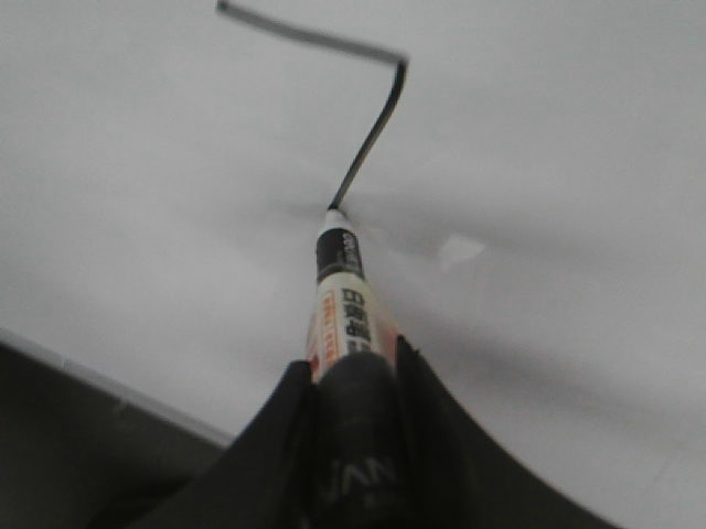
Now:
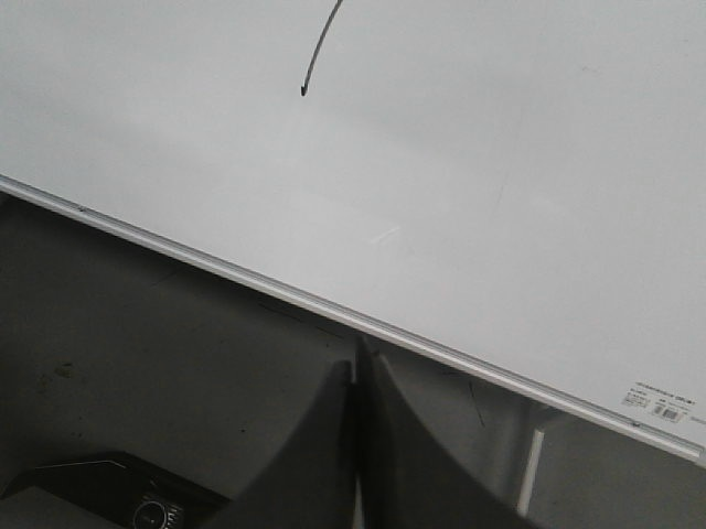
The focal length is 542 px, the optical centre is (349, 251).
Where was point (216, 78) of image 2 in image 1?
[169, 265]
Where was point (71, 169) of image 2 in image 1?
[29, 334]
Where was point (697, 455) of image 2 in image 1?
out of view
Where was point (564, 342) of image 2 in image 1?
out of view
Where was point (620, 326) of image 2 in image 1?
out of view
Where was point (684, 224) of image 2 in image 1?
out of view
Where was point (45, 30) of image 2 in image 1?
out of view
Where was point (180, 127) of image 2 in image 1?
[138, 312]
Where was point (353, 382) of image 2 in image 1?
on the gripper
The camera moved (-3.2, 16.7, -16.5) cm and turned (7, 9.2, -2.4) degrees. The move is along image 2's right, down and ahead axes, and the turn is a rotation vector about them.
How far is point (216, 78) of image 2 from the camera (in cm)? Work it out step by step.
In image 1: (169, 265)
Lens distortion: small
With the camera's turn undone = (169, 265) rotated by (-7, -9.2, 2.4) degrees = (61, 325)
Disparity in y = 325 − 78 = 247 px
Pixels from centre = 325 − 251 = 74 px
Depth = (focal length × move down − pixels from centre × move ahead) / disparity = (542 × 16.7 − 74 × (-16.5)) / 247 = (9051.4 − (-1221)) / 247 = 10272.4 / 247 = 41.6 cm
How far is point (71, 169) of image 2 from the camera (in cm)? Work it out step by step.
In image 1: (29, 334)
Lens distortion: small
With the camera's turn undone = (29, 334) rotated by (-7, -9.2, 2.4) degrees = (-119, 401)
Disparity in y = 401 − 169 = 232 px
Pixels from centre = 401 − 251 = 150 px
Depth = (focal length × move down − pixels from centre × move ahead) / disparity = (542 × 16.7 − 150 × (-16.5)) / 232 = (9051.4 − (-2475)) / 232 = 11526.4 / 232 = 49.7 cm
